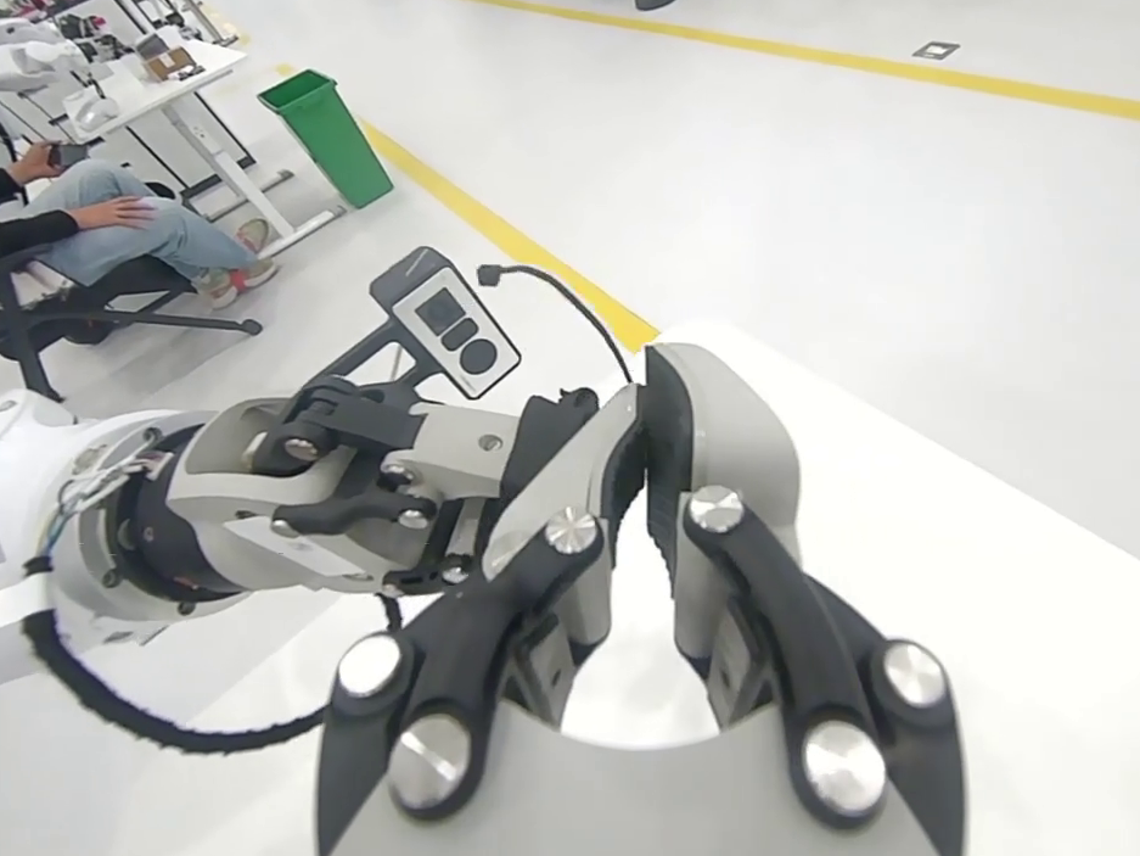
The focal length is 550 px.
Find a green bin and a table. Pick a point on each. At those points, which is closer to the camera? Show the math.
Green bin: pixel (325, 132), depth ≈ 210.4 cm
Table: pixel (1033, 630), depth ≈ 31.4 cm
Depths: 31.4 < 210.4
Closer: table
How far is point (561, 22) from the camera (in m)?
3.236
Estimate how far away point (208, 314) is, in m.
2.050
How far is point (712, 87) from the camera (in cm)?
230.1
